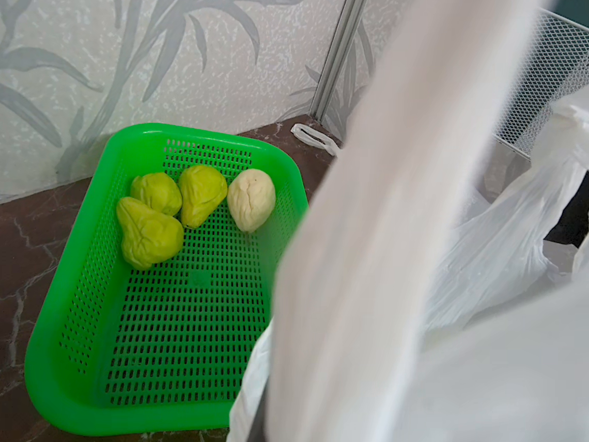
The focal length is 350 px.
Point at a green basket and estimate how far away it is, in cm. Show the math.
Location: (140, 346)
Endpoints: (109, 434), (223, 134)
Size in pixels = √((223 - 109)² + (434 - 134)²) = 321 px
True size ≈ 37.9 cm
Depth = focal length · true size / size in pixels = 350 · 37.9 / 321 = 41.3 cm
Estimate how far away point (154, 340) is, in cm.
38.9
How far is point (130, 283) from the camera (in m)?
0.427
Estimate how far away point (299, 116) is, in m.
0.881
